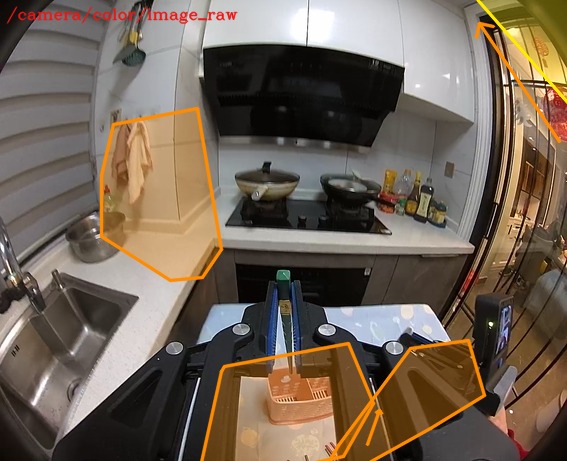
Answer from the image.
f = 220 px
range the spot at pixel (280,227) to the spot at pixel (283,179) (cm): 24.1
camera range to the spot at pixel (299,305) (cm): 10.1
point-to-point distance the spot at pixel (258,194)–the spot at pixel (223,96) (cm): 51.1
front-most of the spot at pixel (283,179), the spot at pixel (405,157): spot at pixel (283,179)
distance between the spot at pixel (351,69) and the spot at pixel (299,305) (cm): 98.9
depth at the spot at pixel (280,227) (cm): 93.0
